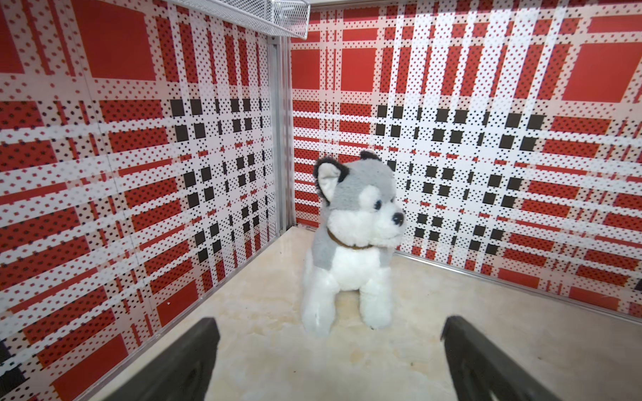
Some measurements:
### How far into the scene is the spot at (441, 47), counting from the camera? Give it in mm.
385 millimetres.

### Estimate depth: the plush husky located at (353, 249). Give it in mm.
319 millimetres.

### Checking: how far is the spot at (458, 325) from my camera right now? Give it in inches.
3.4 inches.

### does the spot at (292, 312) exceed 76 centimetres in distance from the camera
No.

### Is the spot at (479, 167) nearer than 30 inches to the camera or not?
Yes.

